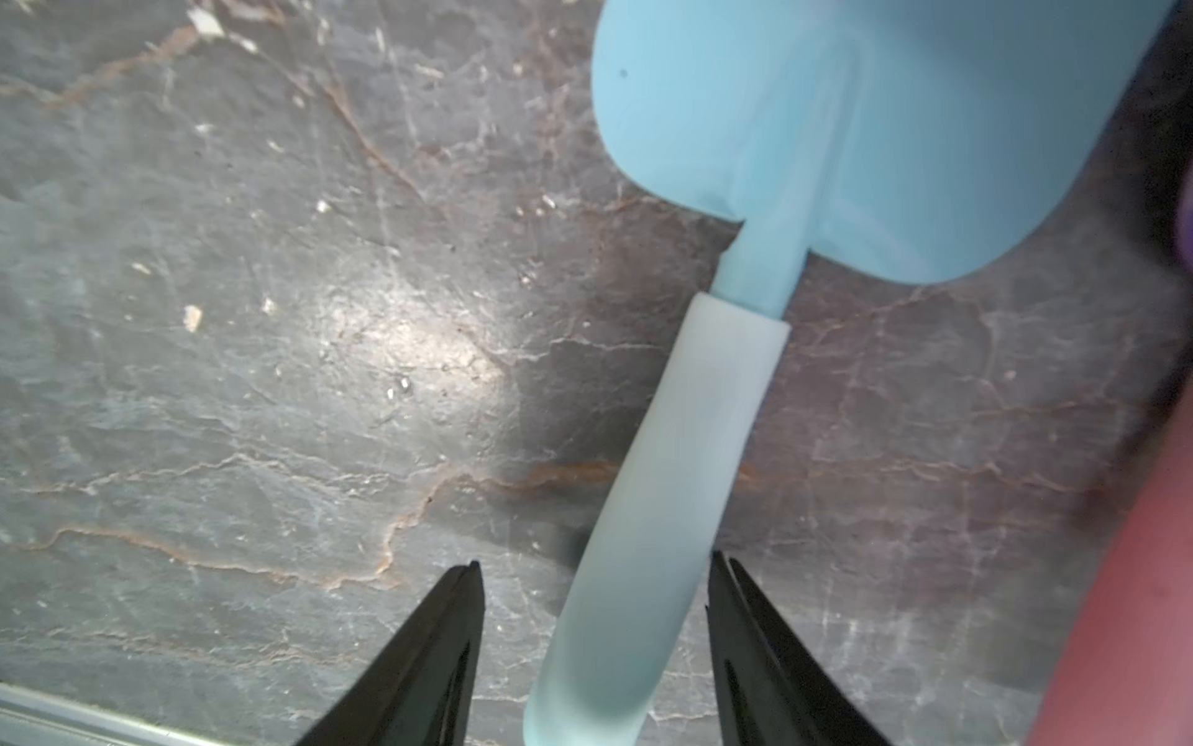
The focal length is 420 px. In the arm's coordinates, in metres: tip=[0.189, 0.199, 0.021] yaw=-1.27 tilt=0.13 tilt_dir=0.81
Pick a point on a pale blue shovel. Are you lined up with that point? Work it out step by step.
Pale blue shovel: at (888, 130)
Where the gripper would land: (590, 601)
Gap right in the image ≈ 0.047 m
Gap up in the image ≈ 0.090 m
Image right, in the arm's axes = (cos(yaw), sin(yaw)) = (cos(-1.27), sin(-1.27)) = (0.296, -0.955)
Image up, in the arm's axes = (-sin(yaw), cos(yaw)) = (0.955, 0.296)
Move = gap right · image right + gap up · image up = 0.047 · (0.296, -0.955) + 0.090 · (0.955, 0.296) = (0.100, -0.018) m
Goal = tip + move = (0.189, 0.199) + (0.100, -0.018) = (0.289, 0.181) m
Distance to move = √(0.100² + (-0.018)²) = 0.102 m
Lined up (within 0.02 m)? 0.102 ≥ 0.02, so no
